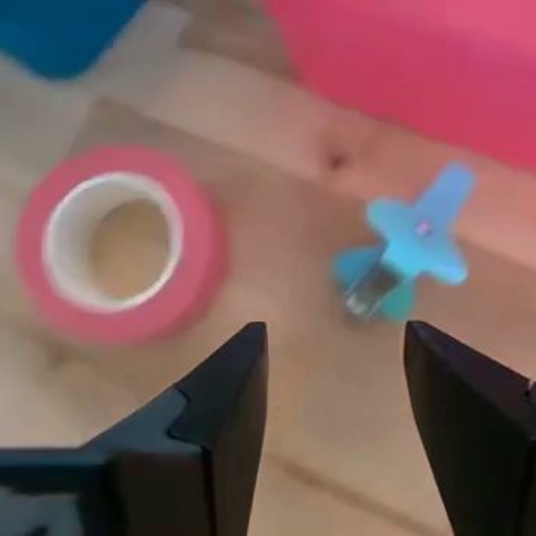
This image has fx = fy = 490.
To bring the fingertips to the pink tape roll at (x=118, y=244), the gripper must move 77 millimeters to the left, 2 millimeters up and 71 millimeters forward.
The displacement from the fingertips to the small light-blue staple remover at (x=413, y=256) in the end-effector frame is 18 millimeters to the right, 13 millimeters up and 24 millimeters forward.
